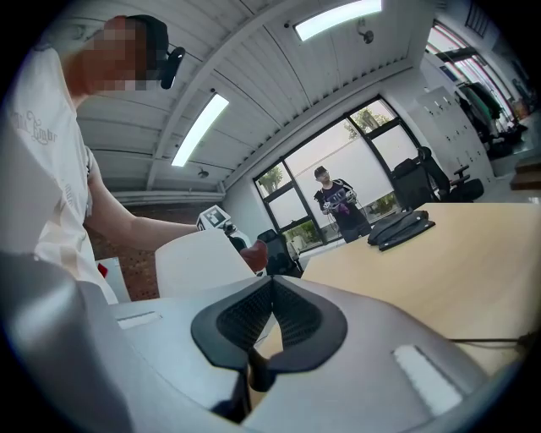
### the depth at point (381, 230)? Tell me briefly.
Point (381, 230) lies at roughly 58.6 cm from the camera.

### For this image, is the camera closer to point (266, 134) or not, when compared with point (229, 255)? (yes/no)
No

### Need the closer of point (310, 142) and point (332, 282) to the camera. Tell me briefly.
Comparing point (310, 142) and point (332, 282), the smaller distance from the camera belongs to point (332, 282).

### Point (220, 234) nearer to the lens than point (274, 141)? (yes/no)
Yes

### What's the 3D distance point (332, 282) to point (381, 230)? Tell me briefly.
Measured point to point, point (332, 282) and point (381, 230) are 41.4 cm apart.

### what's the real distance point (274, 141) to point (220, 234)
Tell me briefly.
The segment joining point (274, 141) and point (220, 234) has a length of 273.0 cm.

